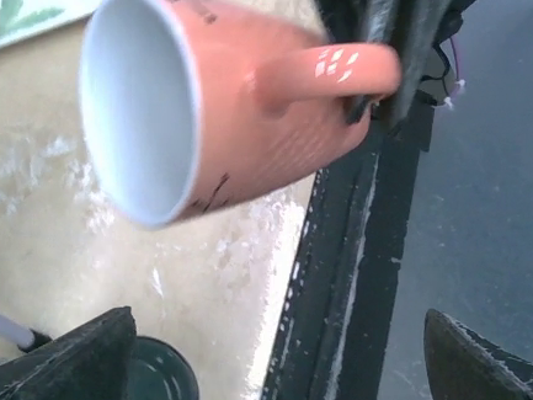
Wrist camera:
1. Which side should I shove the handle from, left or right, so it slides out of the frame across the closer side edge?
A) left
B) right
A) left
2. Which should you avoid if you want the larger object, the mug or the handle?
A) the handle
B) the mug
A) the handle
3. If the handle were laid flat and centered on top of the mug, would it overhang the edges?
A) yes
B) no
B) no
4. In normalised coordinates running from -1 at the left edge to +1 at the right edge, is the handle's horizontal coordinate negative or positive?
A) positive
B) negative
A) positive
